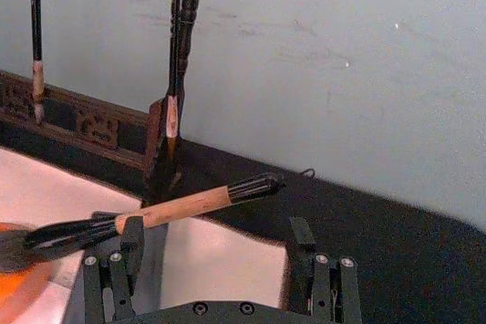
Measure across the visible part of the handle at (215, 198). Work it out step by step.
Physical size ≈ 11.6 cm
Opposite edges: (116, 227), (283, 179)
Size in pixels = sqrt((283 - 116)^2 + (227 - 179)^2) = 174 px
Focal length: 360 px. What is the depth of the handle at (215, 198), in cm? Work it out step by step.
Depth = focal length * physical size / size in pixels = 360 * 11.6 / 174 = 24.0 cm
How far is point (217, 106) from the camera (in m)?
0.484
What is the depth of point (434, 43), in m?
0.376
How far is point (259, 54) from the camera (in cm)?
43.9
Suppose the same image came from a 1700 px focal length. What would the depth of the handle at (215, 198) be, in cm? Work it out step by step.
Depth = focal length * physical size / size in pixels = 1700 * 11.6 / 174 = 113.3 cm
